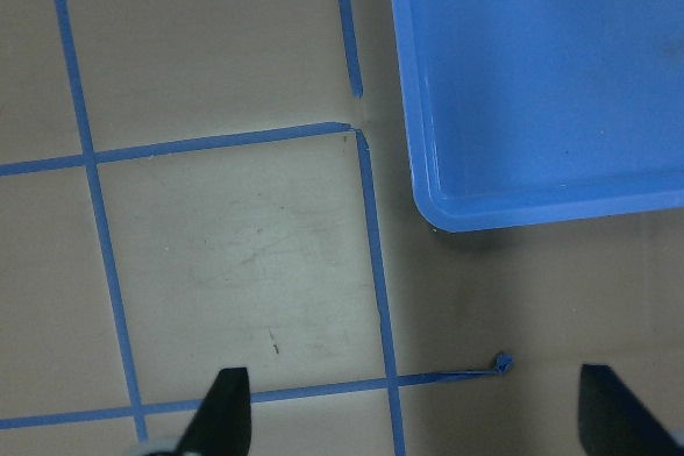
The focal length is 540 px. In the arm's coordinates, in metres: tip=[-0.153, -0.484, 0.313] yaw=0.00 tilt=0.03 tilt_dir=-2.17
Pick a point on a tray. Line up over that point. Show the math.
Tray: pixel (570, 28)
Spot straight below the gripper: (394, 197)
Error right in the image ≈ 0.150 m
Error up in the image ≈ 0.144 m
Image right, in the arm's axes = (cos(yaw), sin(yaw)) = (cos(0.00), sin(0.00)) = (1.000, 0.000)
Image up, in the arm's axes = (-sin(yaw), cos(yaw)) = (0.000, 1.000)
Move = error right · image right + error up · image up = 0.150 · (1.000, 0.000) + 0.144 · (0.000, 1.000) = (0.150, 0.144) m
Goal = tip + move = (-0.153, -0.484) + (0.150, 0.144) = (-0.003, -0.340) m
Distance to move = √(0.150² + 0.144²) = 0.208 m
Lined up already (within 0.02 m)? 0.208 ≥ 0.02, so no
